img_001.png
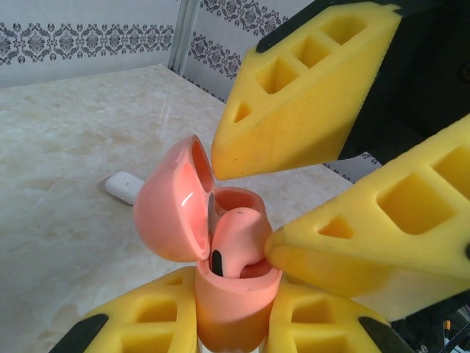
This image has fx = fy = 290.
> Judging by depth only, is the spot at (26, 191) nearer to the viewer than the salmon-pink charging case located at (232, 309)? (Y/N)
N
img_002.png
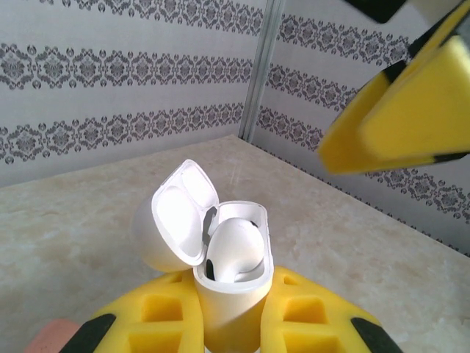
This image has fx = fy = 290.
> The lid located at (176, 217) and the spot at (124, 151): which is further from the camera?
spot at (124, 151)
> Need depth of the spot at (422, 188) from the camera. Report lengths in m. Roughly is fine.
0.69
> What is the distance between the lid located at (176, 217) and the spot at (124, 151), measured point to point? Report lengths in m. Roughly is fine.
0.66
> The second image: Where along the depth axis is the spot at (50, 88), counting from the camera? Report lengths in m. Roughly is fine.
0.51
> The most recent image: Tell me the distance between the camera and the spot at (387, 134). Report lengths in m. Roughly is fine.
0.10
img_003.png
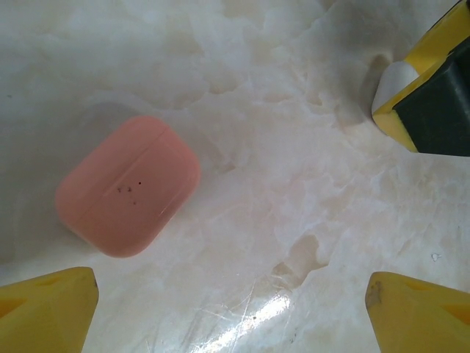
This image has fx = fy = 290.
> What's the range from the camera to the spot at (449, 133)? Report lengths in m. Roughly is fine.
0.17
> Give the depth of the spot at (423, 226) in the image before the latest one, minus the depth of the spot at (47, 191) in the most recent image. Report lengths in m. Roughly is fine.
0.58
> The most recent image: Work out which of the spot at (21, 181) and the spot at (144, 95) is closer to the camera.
spot at (21, 181)
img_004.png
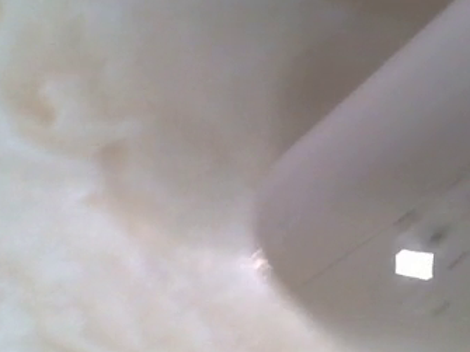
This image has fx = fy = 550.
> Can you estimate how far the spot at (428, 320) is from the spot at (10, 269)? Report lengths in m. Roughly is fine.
0.11
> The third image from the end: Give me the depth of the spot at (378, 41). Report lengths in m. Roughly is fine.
0.67
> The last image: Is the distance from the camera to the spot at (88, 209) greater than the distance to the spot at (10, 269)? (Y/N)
N
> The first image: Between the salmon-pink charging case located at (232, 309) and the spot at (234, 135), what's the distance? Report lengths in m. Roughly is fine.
0.04
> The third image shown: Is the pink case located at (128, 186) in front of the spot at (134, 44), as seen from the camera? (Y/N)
Y
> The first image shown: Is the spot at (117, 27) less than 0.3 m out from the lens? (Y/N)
N
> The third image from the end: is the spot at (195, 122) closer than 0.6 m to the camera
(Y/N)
N
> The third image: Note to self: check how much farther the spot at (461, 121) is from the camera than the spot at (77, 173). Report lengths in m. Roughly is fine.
0.05
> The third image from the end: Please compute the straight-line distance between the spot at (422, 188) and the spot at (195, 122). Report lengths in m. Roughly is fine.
0.60
